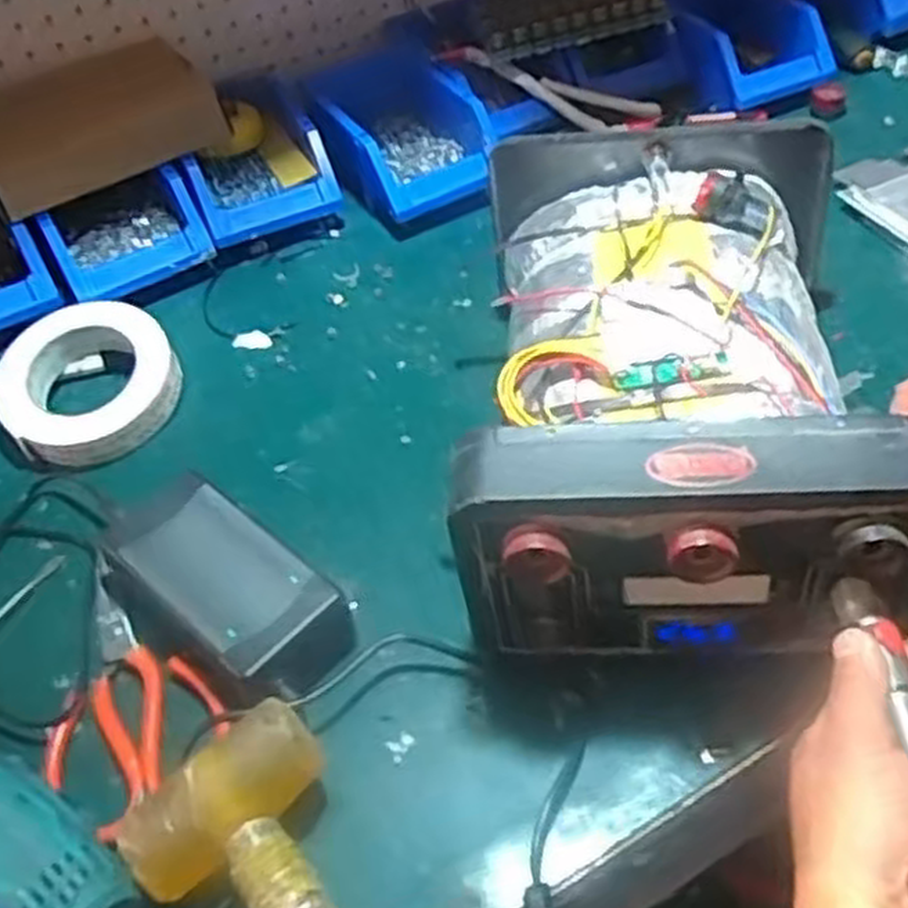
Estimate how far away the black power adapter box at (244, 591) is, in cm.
56.1
